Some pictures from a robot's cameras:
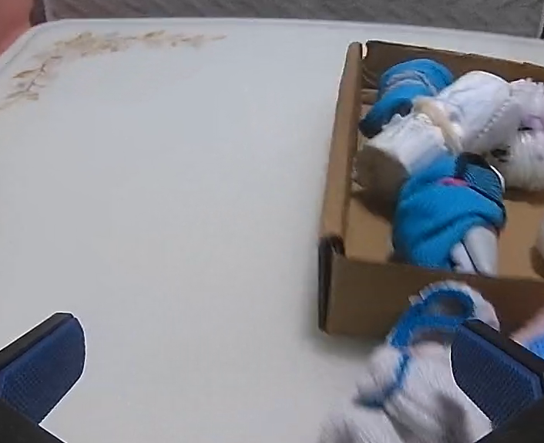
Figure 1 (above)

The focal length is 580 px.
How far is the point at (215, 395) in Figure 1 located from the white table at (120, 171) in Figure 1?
~17.5 cm.
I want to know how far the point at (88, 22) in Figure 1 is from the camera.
~57.4 cm.
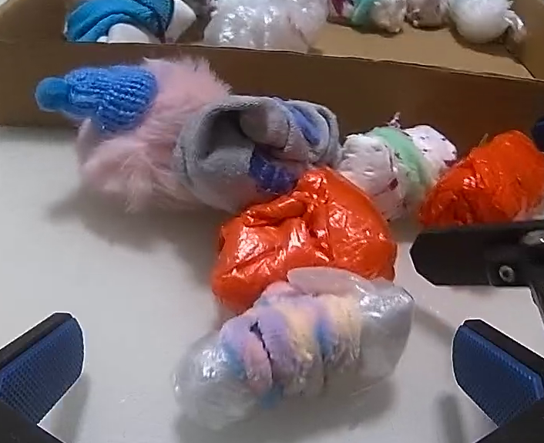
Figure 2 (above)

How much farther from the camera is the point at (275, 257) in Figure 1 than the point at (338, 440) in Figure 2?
13.6 cm.
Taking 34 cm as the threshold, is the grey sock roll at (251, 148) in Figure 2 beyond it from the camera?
No.
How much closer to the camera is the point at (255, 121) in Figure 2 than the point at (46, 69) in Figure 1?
30.1 cm.
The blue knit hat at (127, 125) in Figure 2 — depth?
~19.3 cm.
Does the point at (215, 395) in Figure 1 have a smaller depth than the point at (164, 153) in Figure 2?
No.
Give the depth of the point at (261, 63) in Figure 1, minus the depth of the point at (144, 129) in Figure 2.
29.3 cm.
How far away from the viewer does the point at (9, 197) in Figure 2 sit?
~22.1 cm.
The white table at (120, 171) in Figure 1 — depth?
~34.6 cm.
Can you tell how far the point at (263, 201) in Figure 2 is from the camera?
~17.9 cm.
